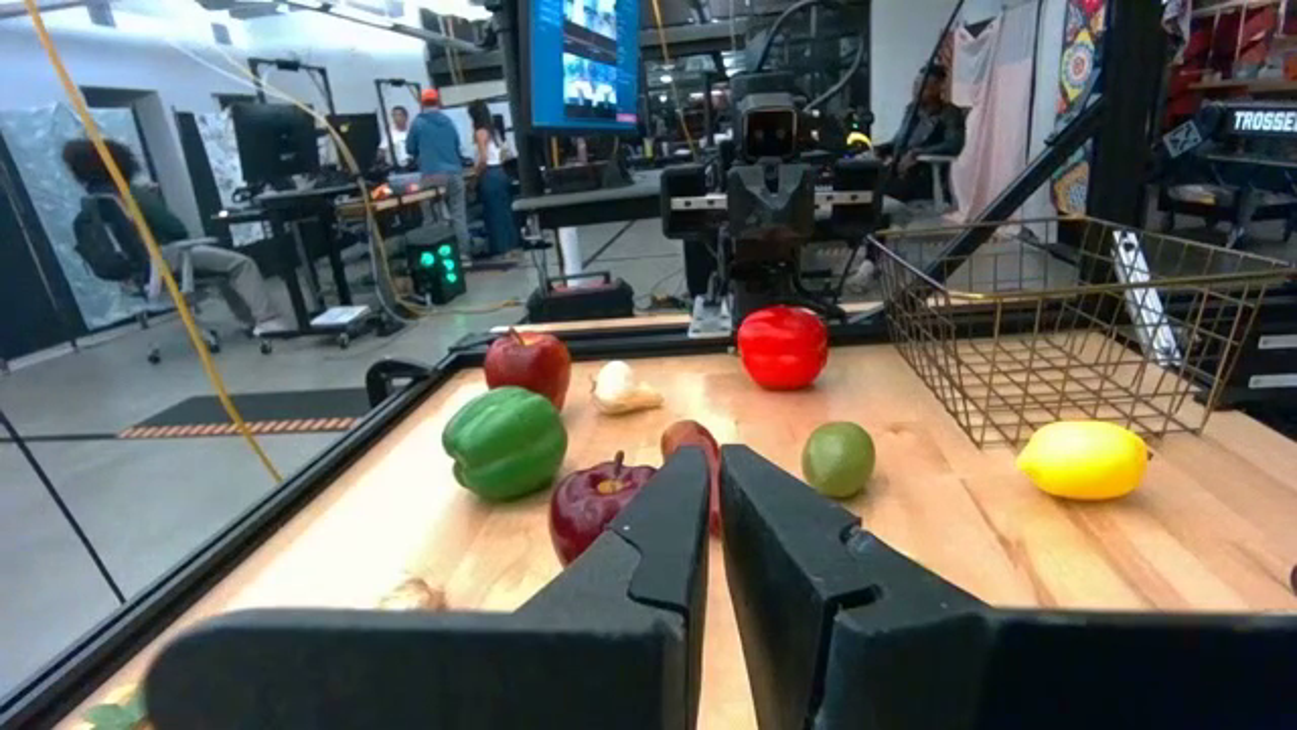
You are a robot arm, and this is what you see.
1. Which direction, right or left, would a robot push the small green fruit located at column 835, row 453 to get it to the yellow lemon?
right
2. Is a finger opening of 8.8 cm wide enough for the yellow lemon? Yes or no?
yes
